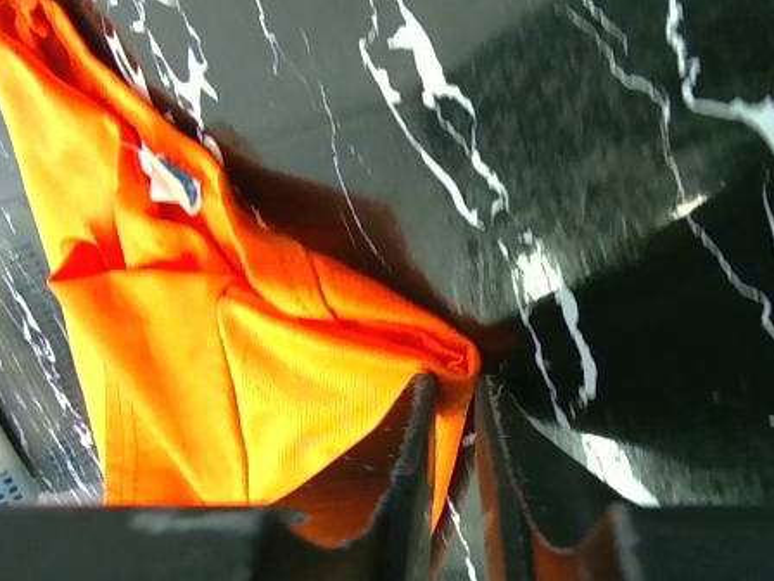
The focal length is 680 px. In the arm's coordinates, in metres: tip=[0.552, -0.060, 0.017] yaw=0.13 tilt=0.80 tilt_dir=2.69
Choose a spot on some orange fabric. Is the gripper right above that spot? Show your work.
Orange fabric: pixel (239, 358)
Spot straight below the gripper: (456, 385)
Gap right in the picture: about -0.070 m
Gap up in the picture: about -0.015 m (measured parallel to the ground, though from here the point appears above the landing spot)
Picture right, in the arm's axes = (cos(yaw), sin(yaw)) = (cos(0.13), sin(0.13)) = (0.992, 0.130)
Picture up, in the arm's axes = (-sin(yaw), cos(yaw)) = (-0.130, 0.992)
Move = gap right * picture right + gap up * picture up = -0.070 * (0.992, 0.130) + (-0.015) * (-0.130, 0.992) = (-0.067, -0.024) m
Goal = tip + move = (0.552, -0.060) + (-0.067, -0.024) = (0.485, -0.084) m
Distance to move = sqrt((-0.067)^2 + (-0.024)^2) = 0.071 m
Lined up (within 0.02 m)? 0.071 >= 0.02, so no
